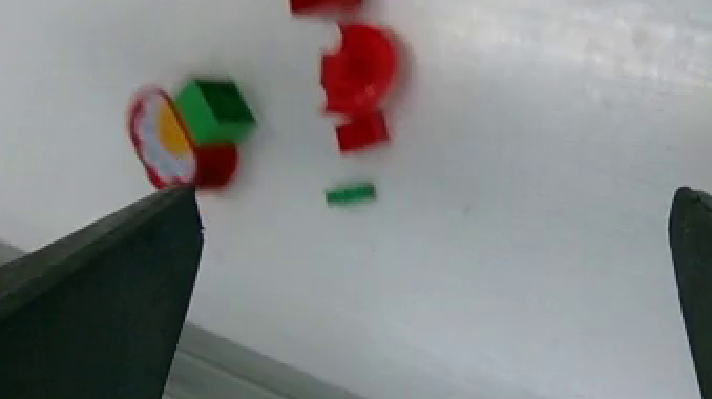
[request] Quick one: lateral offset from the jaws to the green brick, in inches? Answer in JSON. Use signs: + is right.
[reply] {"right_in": -5.0}
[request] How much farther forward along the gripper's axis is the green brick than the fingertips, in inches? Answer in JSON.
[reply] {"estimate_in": 7.6}
